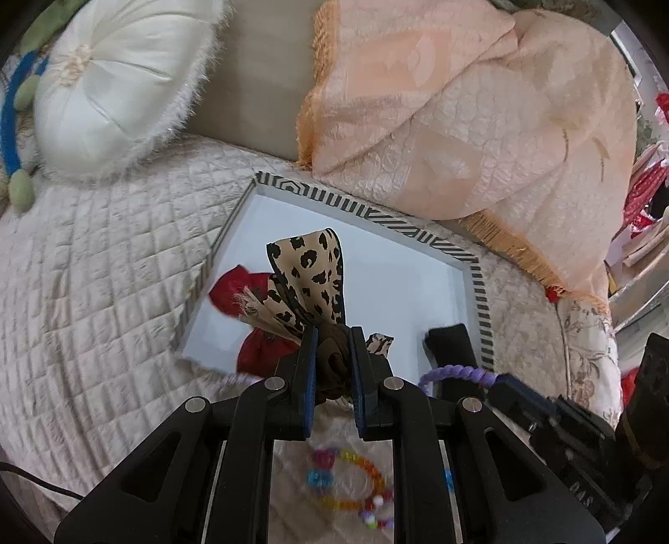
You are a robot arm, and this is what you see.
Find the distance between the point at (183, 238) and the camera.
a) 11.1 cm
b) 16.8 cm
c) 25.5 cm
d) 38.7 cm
c
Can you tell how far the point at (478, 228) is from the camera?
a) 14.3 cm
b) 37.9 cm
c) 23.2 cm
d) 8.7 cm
b
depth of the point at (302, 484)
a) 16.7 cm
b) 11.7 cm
a
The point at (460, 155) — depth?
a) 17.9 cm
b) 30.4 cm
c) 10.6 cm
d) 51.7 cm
b
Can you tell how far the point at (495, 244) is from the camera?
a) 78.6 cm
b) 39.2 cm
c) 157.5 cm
b
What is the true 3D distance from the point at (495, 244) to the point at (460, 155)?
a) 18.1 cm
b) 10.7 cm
a
